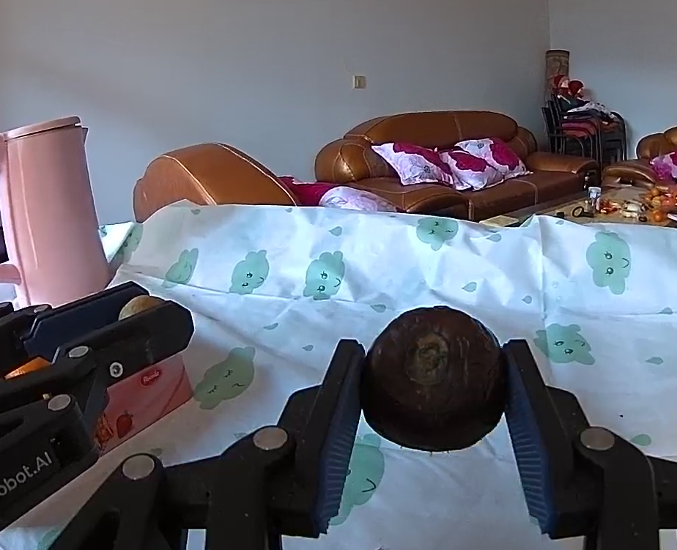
Looking through the camera, pixel (618, 33) is about 3.29 m away.
In the comparison between the dark fruit at pixel (434, 377) and pixel (508, 26), the closer to the camera is the dark fruit at pixel (434, 377).
The Euclidean distance from pixel (199, 50) to the dark fruit at pixel (434, 377) measures 2.70 m.
